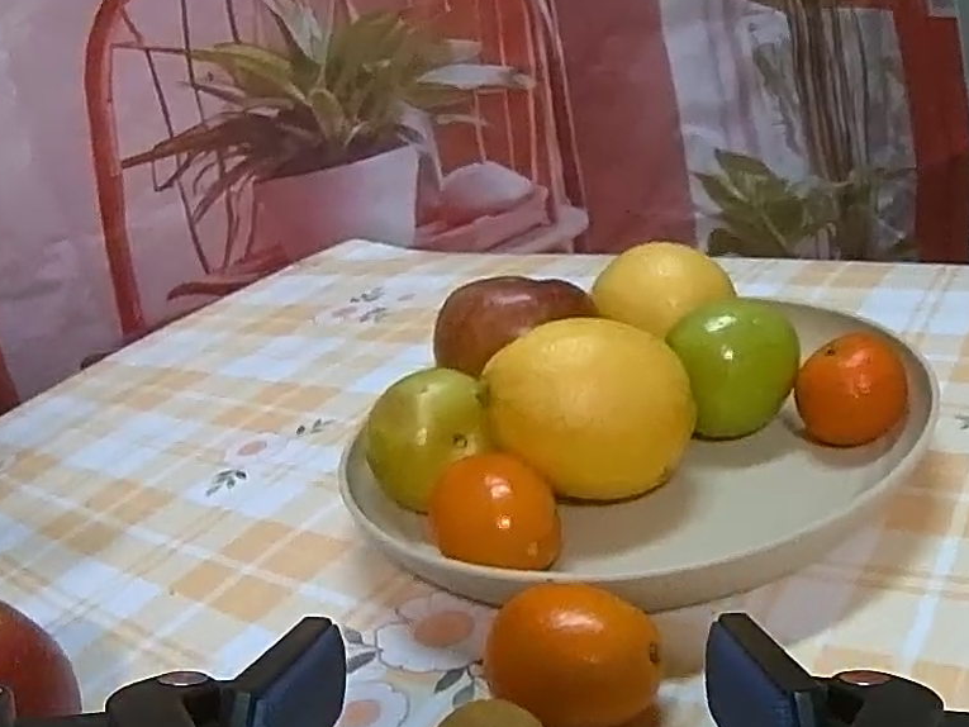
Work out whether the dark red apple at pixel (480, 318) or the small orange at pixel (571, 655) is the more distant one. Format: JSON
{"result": "dark red apple"}
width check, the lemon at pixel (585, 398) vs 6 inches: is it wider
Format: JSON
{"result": false}
